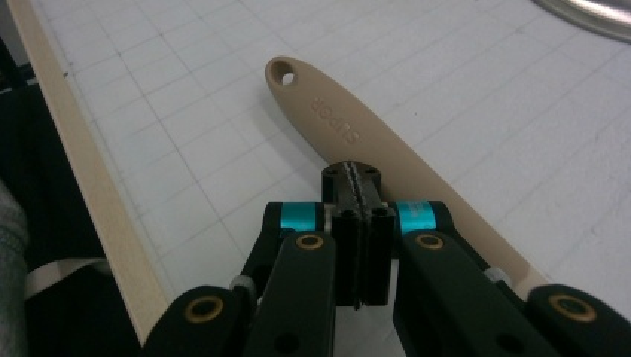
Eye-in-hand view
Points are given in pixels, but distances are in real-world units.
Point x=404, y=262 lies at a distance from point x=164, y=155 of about 4 inches.
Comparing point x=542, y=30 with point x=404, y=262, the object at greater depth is point x=542, y=30.
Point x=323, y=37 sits 6 inches from the camera.
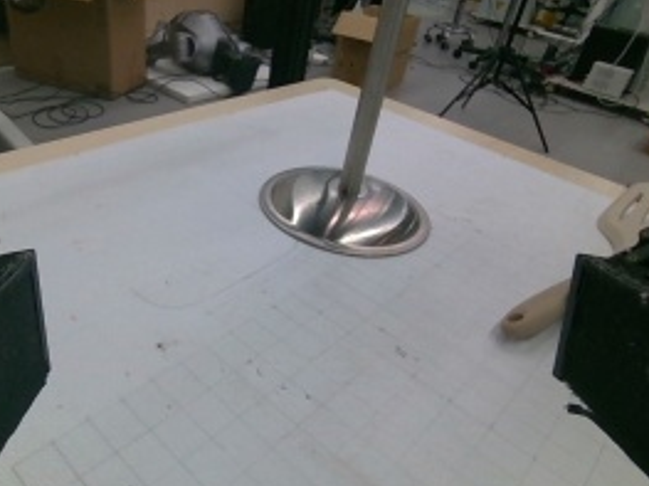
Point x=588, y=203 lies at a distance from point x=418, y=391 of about 14 inches.
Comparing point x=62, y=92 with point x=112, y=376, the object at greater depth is point x=62, y=92.
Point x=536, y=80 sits 135 inches from the camera.
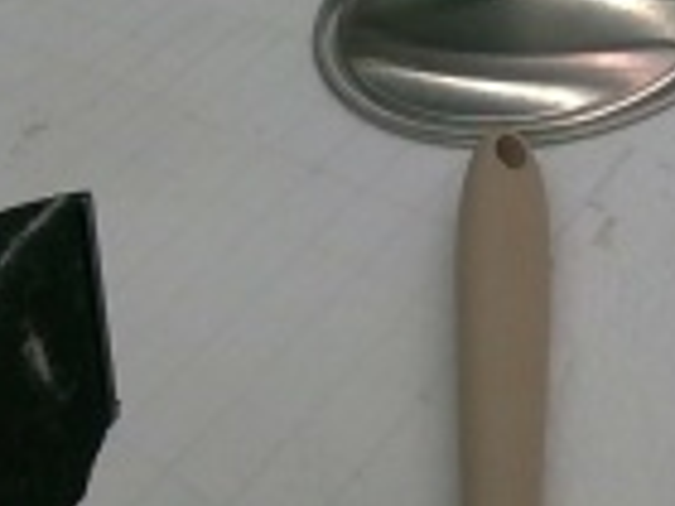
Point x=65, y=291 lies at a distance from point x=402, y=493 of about 6 inches.
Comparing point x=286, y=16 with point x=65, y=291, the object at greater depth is point x=286, y=16.
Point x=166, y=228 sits 12 inches from the camera.
